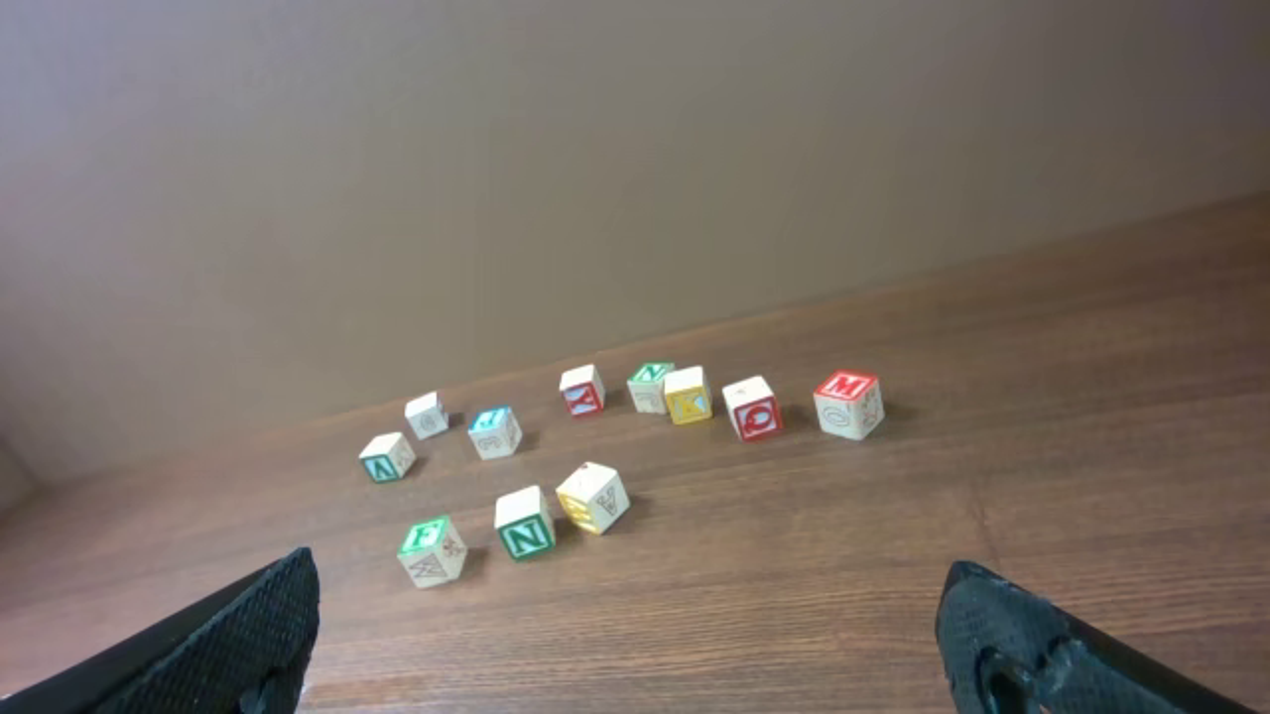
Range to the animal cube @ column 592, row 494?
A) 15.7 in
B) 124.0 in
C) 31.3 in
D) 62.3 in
A

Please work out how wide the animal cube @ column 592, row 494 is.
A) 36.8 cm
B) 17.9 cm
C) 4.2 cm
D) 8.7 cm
C

